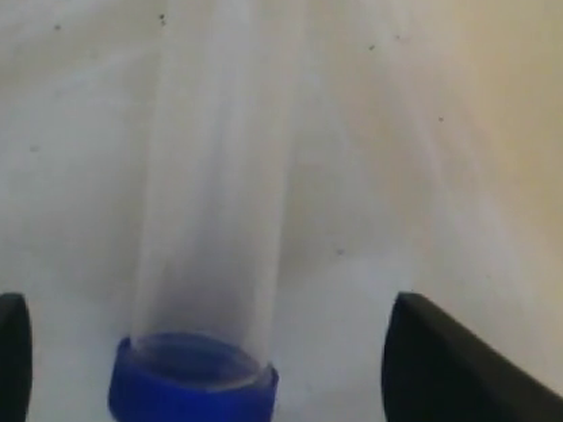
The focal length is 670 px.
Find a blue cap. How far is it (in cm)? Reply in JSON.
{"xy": [176, 410], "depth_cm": 12.1}
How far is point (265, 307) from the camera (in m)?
0.158
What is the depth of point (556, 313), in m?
0.151
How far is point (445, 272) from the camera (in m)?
0.154
